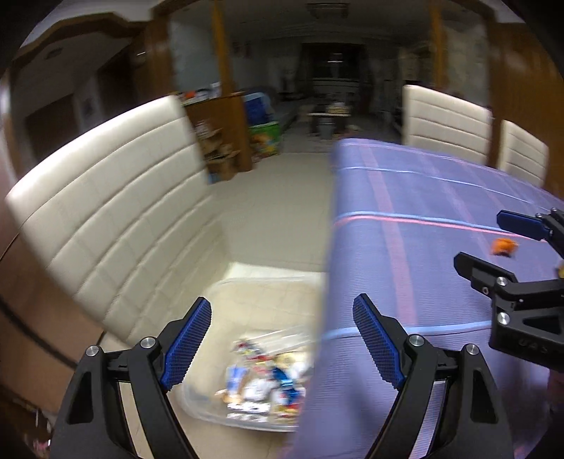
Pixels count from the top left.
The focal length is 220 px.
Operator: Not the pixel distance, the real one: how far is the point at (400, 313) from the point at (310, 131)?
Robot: 370.6 cm
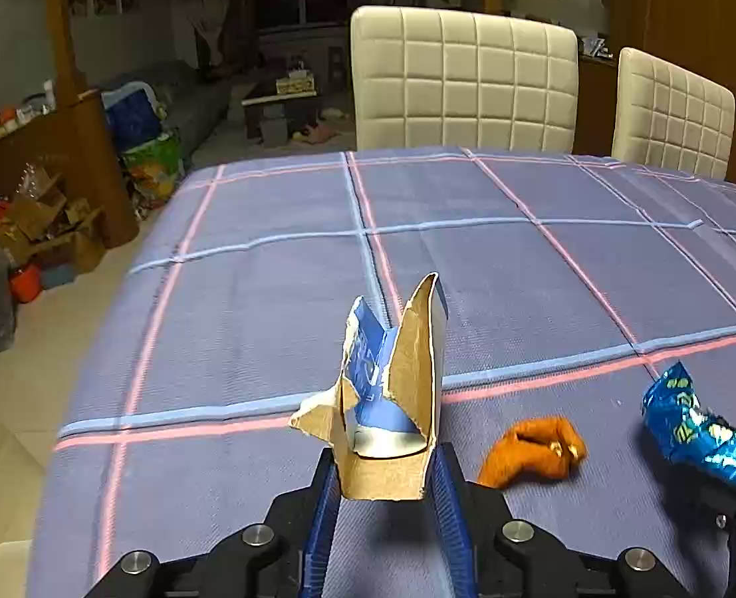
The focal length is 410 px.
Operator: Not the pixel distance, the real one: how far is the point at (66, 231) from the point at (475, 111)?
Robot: 201.4 cm
